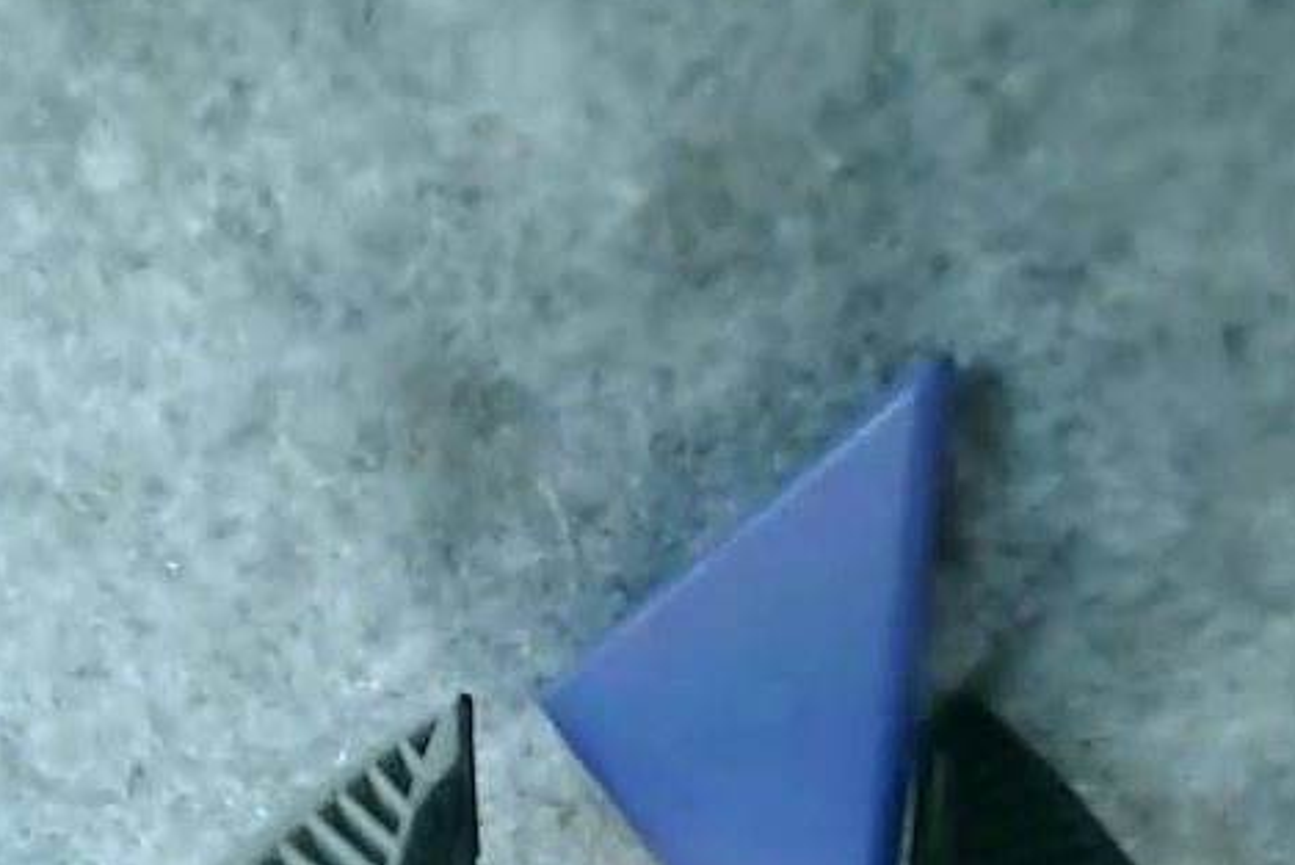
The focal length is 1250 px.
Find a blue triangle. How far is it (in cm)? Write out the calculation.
Location: (744, 714)
Opposite edges: (545, 691), (912, 737)
Size in pixels = √((912 - 545)² + (737 - 691)²) = 370 px
Physical size ≈ 3.1 cm
Depth = focal length × physical size / size in pixels = 1250 × 3.1 / 370 = 10.5 cm
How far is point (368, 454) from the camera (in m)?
0.11
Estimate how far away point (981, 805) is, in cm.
10.3
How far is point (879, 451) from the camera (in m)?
0.10
